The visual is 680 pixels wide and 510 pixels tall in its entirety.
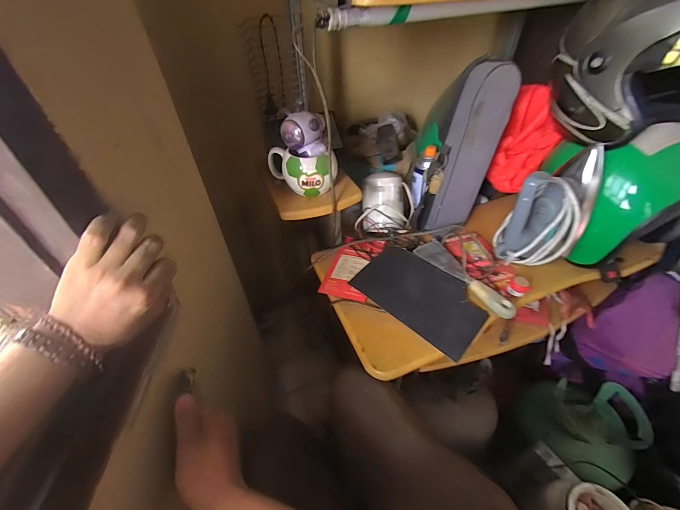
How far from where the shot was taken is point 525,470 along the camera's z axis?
0.65 meters

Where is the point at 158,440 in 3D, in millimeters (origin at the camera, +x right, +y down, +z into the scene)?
(-201, 205, 343)

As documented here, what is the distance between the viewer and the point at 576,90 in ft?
1.61

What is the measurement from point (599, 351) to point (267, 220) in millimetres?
957

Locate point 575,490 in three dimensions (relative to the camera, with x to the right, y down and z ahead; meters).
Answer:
(0.376, 0.375, 0.495)

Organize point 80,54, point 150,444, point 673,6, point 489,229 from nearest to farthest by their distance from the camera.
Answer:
point 80,54 → point 150,444 → point 673,6 → point 489,229

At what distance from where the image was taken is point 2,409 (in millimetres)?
216

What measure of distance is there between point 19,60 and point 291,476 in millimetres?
572

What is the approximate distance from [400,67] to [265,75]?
1.928 ft

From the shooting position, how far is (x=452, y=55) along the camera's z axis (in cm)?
99.4

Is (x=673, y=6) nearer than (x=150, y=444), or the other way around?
(x=150, y=444)

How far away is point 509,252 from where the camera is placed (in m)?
0.58

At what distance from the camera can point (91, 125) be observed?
0.30 meters

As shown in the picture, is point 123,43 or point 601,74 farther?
point 601,74

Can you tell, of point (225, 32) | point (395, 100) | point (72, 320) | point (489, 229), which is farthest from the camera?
point (395, 100)

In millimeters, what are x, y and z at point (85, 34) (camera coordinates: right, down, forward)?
(-250, -216, 305)

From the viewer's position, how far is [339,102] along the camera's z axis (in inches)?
38.85

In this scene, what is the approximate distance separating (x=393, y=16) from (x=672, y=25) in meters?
0.35

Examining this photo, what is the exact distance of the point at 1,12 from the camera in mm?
217

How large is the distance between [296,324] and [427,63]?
3.299 ft

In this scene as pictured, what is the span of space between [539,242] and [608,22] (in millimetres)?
334

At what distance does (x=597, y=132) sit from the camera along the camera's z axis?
490mm

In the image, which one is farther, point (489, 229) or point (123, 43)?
point (489, 229)
